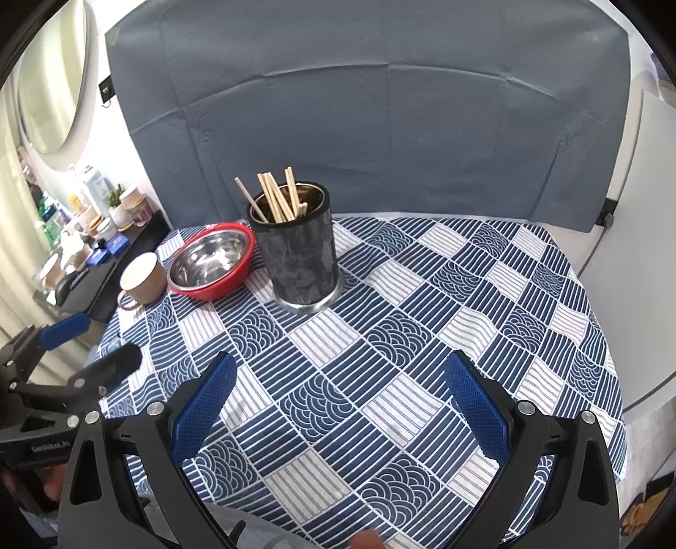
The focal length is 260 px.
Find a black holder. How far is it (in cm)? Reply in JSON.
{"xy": [299, 248], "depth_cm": 30.5}
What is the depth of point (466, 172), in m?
0.429
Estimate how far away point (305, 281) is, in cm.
34.7
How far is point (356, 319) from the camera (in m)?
0.373
